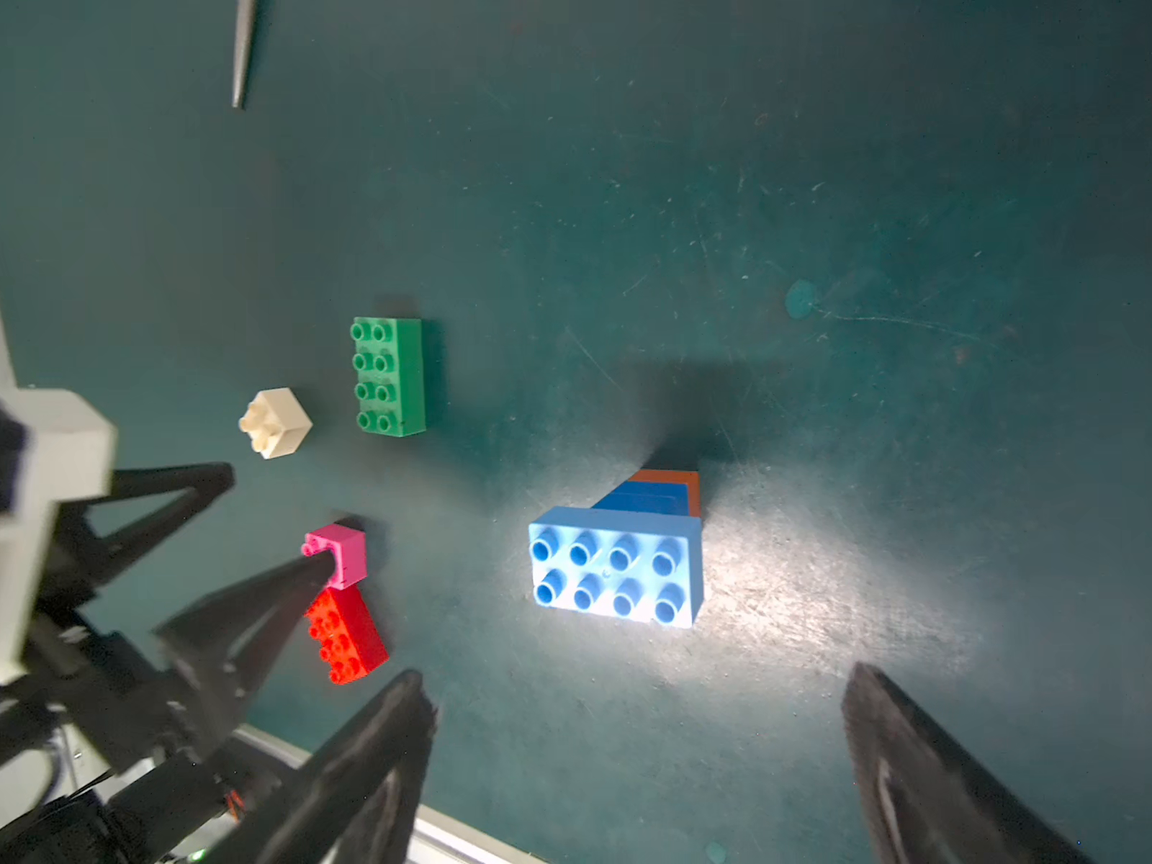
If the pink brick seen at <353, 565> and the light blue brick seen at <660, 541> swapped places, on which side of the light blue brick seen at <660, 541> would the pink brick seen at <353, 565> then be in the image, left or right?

right

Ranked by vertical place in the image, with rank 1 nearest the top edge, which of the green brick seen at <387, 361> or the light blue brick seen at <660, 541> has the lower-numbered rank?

the green brick

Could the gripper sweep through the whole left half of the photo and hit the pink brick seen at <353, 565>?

yes

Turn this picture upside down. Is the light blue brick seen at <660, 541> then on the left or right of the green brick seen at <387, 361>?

left

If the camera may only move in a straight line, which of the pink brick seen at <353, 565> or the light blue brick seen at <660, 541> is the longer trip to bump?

the pink brick

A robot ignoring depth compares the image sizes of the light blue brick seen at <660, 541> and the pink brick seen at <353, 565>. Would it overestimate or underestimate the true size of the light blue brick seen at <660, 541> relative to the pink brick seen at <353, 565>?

overestimate

